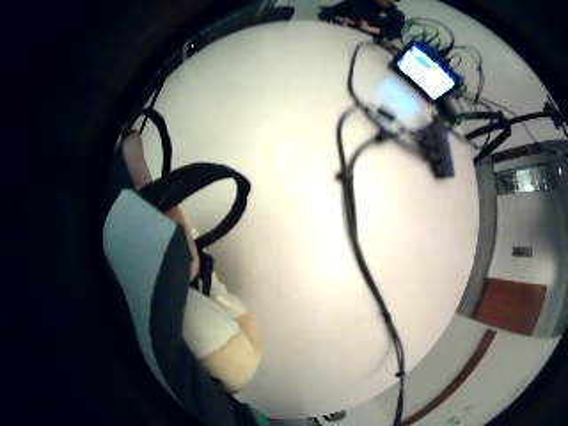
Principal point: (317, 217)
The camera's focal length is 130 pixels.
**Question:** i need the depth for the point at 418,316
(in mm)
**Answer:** 135

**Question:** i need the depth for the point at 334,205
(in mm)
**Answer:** 136

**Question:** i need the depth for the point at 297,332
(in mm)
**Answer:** 114

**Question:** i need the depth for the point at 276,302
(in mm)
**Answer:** 117

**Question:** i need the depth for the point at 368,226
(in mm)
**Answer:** 139

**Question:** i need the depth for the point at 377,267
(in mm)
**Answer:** 135

